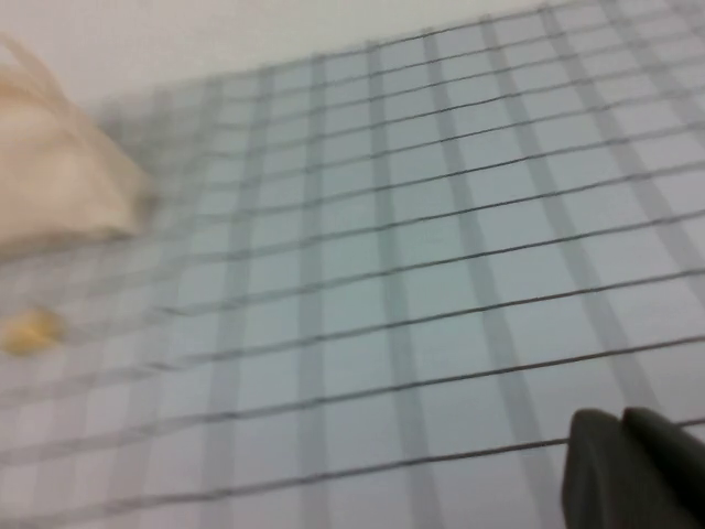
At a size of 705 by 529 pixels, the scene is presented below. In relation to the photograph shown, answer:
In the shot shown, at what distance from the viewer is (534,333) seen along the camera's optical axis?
326mm

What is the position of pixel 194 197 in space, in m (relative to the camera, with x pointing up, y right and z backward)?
(0.059, -0.114, -0.488)

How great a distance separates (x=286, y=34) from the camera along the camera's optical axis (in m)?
0.584

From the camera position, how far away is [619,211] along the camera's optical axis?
37.1 centimetres

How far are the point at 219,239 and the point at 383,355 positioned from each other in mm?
162

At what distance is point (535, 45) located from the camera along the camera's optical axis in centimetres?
52.3

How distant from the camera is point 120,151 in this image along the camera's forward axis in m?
0.478

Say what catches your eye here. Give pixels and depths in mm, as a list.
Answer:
- case (56, 176): 456 mm
- eraser (31, 331): 425 mm

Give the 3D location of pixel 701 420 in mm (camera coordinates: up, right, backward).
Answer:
(-58, 143, -275)

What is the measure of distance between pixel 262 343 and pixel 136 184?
19.3 centimetres

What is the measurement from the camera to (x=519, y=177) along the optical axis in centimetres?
41.3

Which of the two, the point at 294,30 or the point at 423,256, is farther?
the point at 294,30

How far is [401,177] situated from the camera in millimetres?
441

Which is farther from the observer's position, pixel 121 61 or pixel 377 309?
pixel 121 61

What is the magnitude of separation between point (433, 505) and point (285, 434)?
0.081m

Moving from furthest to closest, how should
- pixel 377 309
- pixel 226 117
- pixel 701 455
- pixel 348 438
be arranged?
pixel 226 117
pixel 377 309
pixel 348 438
pixel 701 455

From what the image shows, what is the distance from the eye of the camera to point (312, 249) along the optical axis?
413 mm

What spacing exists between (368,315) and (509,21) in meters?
0.331
